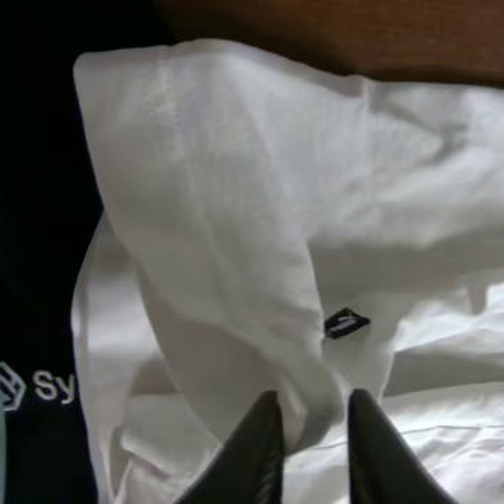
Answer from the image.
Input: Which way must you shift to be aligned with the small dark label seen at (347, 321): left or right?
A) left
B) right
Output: B
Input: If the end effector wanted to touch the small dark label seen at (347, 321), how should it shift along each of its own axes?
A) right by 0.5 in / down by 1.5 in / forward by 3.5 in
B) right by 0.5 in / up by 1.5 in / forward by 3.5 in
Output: A
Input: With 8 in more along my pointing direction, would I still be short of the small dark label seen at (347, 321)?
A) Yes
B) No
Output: B
